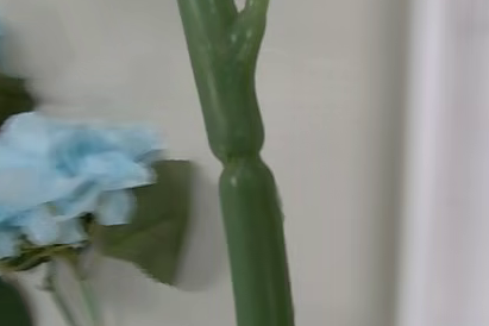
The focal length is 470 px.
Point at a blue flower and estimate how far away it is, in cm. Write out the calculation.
Location: (36, 177)
Endpoints: (70, 123), (70, 243)
Span in the image = 243 − 123 = 120 px
True span ≈ 7.7 cm
Distance = focal length × true span / span in the image = 470 × 7.7 / 120 = 30.2 cm
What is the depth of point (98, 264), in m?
0.358
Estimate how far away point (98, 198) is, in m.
0.295
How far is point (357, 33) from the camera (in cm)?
24.8
